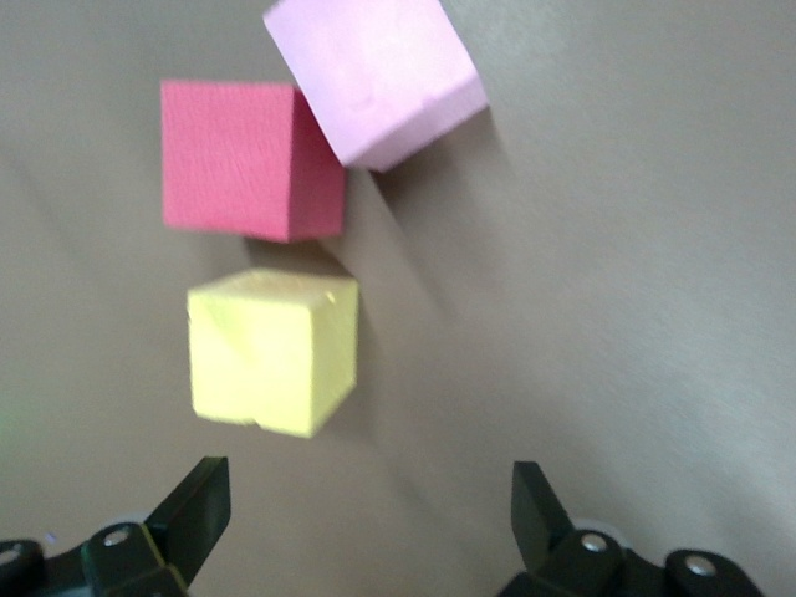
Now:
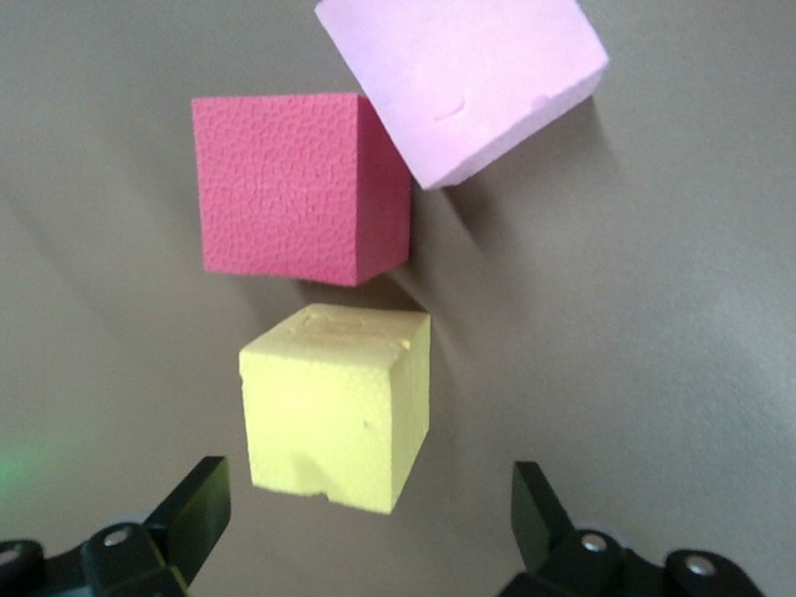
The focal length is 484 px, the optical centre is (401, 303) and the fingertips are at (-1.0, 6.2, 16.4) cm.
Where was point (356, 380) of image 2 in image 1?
[283, 317]
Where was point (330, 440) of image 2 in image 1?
[261, 372]
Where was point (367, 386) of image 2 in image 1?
[292, 323]
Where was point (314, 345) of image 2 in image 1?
[252, 291]
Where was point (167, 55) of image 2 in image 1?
[143, 47]
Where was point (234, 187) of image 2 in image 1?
[192, 155]
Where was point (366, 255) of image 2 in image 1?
[298, 218]
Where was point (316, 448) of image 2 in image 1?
[249, 380]
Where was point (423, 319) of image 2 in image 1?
[351, 283]
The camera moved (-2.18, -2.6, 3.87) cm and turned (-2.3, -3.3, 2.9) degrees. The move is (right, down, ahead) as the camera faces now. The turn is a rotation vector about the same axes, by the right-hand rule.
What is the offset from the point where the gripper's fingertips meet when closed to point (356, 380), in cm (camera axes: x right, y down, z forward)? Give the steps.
Same point in image 1: (283, 317)
Lens distortion: small
Corrected for the turn = (283, 317) rotated by (2.3, 3.3, -2.9) degrees = (313, 303)
Parallax in y = 303 − 380 = -77 px
Pixels from centre = 303 − 303 = 0 px
Depth = (focal length × move down − pixels from centre × move ahead) ÷ parallax = (484 × (-2.6) − 0 × 3.87) ÷ (-77) = (-1258.4 − 0) ÷ (-77) = -1258.4 ÷ (-77) = 16.3 cm
Right of the camera = (x − centre x) × depth ÷ focal length = (356 − 401) × 16.3 ÷ 484 = -1.5 cm
Down from the camera = (y − centre y) × depth ÷ focal length = (380 − 303) × 16.3 ÷ 484 = 2.6 cm
Offset = (right, down, depth) − fingertips = (-1.5, 2.6, 16.3) − (-1.0, 6.2, 16.4) = (-0.5, -3.6, -0.1) cm
Would the fingertips close on that exact spot? no
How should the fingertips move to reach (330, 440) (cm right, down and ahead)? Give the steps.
Same point in image 1: (261, 372)
Lens distortion: small
Corrected for the turn = (261, 372) rotated by (2.3, 3.3, -2.9) degrees = (294, 358)
Parallax in y = 358 − 440 = -82 px
Pixels from centre = 358 − 303 = 55 px
Depth = (focal length × move down − pixels from centre × move ahead) ÷ parallax = (484 × (-2.6) − 55 × 3.87) ÷ (-82) = (-1258.4 − 212.85) ÷ (-82) = -1471.25 ÷ (-82) = 17.9 cm
Right of the camera = (x − centre x) × depth ÷ focal length = (330 − 401) × 17.9 ÷ 484 = -2.6 cm
Down from the camera = (y − centre y) × depth ÷ focal length = (440 − 303) × 17.9 ÷ 484 = 5.1 cm
Offset = (right, down, depth) − fingertips = (-2.6, 5.1, 17.9) − (-1.0, 6.2, 16.4) = (-1.6, -1.1, 1.5) cm
Would the fingertips close on that exact spot? no
